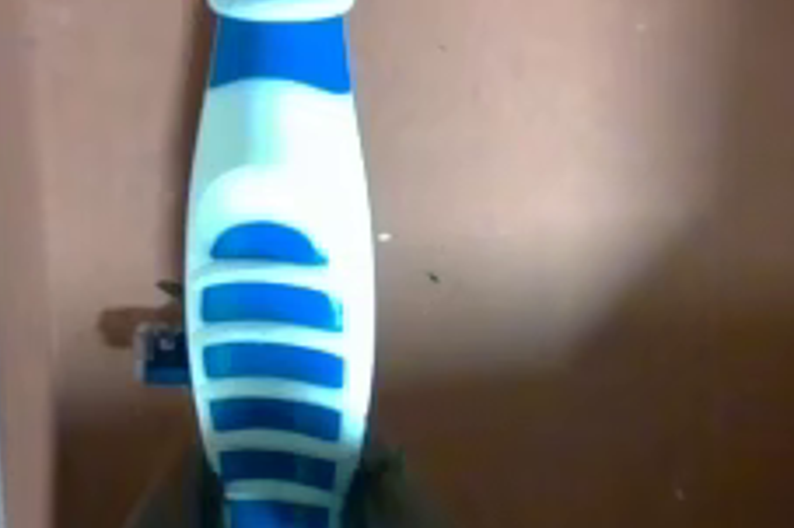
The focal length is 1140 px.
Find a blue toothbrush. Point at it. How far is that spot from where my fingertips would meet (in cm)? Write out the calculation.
Where the fingertips would meet: at (287, 498), depth ≈ 9.5 cm
Blue toothbrush: at (274, 204), depth ≈ 8.2 cm
Ahead = object depth - fingertip depth = 8.2 - 9.5 = -1.3 cm
Right of the fingertips ≈ -0.1 cm
Down from the fingertips ≈ -2.6 cm
Total distance = sqrt(ahead^2 + right^2 + down^2) = sqrt((-1.3)^2 + (-0.1)^2 + (-2.6)^2) = 2.9 cm
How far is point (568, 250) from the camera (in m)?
0.246
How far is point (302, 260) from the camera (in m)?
0.082
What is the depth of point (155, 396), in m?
0.239
